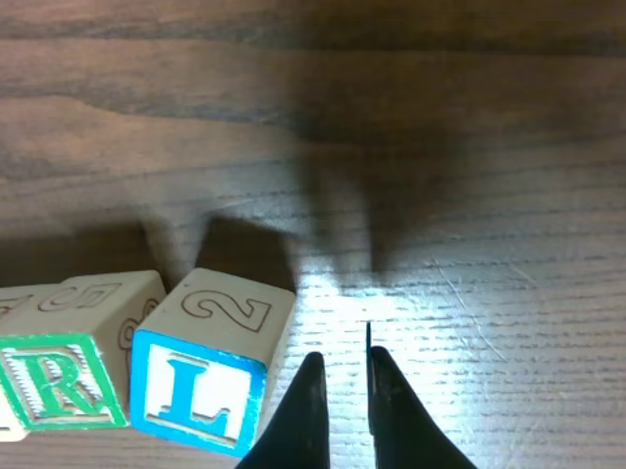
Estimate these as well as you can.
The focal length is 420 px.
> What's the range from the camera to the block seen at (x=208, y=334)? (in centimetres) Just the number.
9.3
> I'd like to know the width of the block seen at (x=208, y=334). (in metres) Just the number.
0.030
